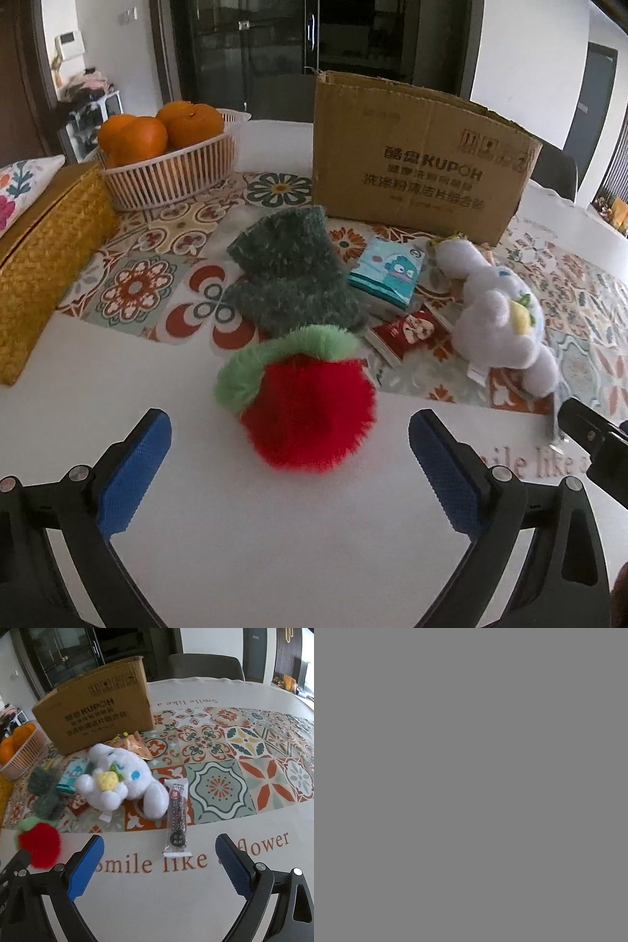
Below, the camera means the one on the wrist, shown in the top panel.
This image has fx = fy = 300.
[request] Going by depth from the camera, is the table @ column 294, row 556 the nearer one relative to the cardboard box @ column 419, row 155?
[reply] yes
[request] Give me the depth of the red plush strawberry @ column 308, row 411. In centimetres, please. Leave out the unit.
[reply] 13.3
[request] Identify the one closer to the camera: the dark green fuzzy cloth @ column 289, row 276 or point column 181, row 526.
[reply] point column 181, row 526
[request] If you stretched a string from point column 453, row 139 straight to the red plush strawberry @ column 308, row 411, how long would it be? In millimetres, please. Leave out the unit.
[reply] 262
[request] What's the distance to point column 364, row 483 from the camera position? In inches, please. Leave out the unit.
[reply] 6.3
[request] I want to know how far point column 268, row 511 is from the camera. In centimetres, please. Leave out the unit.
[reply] 14.5
